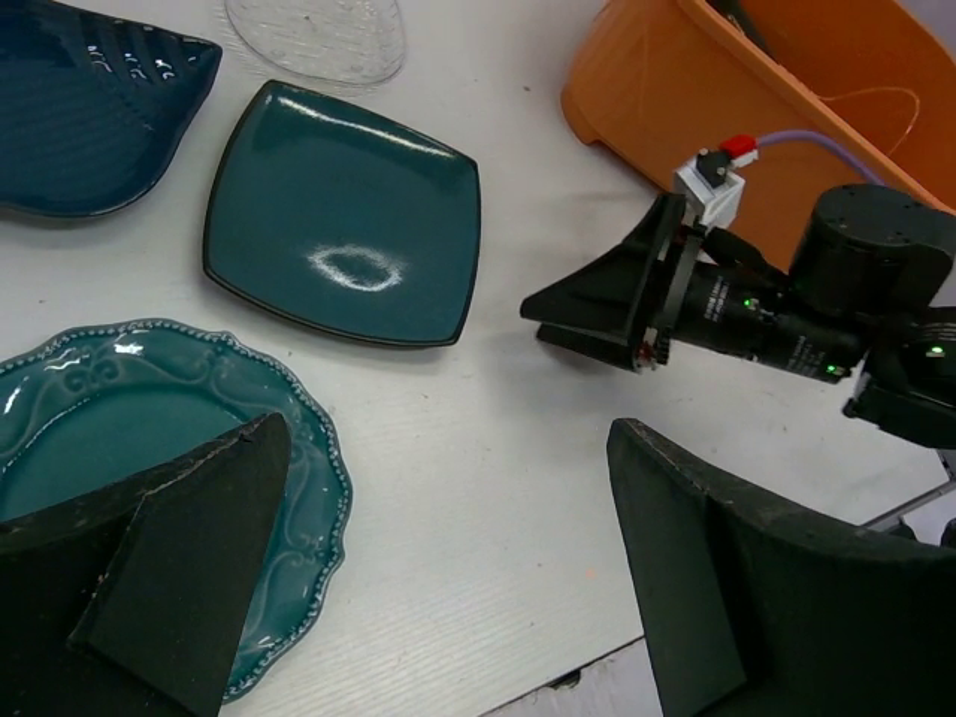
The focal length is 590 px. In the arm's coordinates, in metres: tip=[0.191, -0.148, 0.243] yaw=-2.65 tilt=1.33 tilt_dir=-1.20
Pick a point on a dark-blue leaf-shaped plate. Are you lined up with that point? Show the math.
Dark-blue leaf-shaped plate: pixel (105, 93)
Spot straight below the gripper: (289, 533)
Error right in the image ≈ -0.148 m
Error up in the image ≈ 0.251 m
Image right, in the arm's axes = (cos(yaw), sin(yaw)) = (cos(-2.65), sin(-2.65)) = (-0.882, -0.472)
Image up, in the arm's axes = (-sin(yaw), cos(yaw)) = (0.472, -0.882)
Move = error right · image right + error up · image up = -0.148 · (-0.882, -0.472) + 0.251 · (0.472, -0.882) = (0.249, -0.152) m
Target = tip + move = (0.191, -0.148) + (0.249, -0.152) = (0.440, -0.300) m
Length of the move = √(0.249² + (-0.152)²) = 0.292 m
Lined up (within 0.02 m)? 0.292 ≥ 0.02, so no
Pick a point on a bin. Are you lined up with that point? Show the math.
Bin: pixel (668, 81)
Spot straight below the gripper: (289, 533)
Error right in the image ≈ 0.234 m
Error up in the image ≈ 0.357 m
Image right, in the arm's axes = (cos(yaw), sin(yaw)) = (cos(-2.65), sin(-2.65)) = (-0.882, -0.472)
Image up, in the arm's axes = (-sin(yaw), cos(yaw)) = (0.472, -0.882)
Move = error right · image right + error up · image up = 0.234 · (-0.882, -0.472) + 0.357 · (0.472, -0.882) = (-0.038, -0.425) m
Target = tip + move = (0.191, -0.148) + (-0.038, -0.425) = (0.153, -0.573) m
Length of the move = √((-0.038)² + (-0.425)²) = 0.427 m
Lined up (within 0.02 m)? 0.427 ≥ 0.02, so no
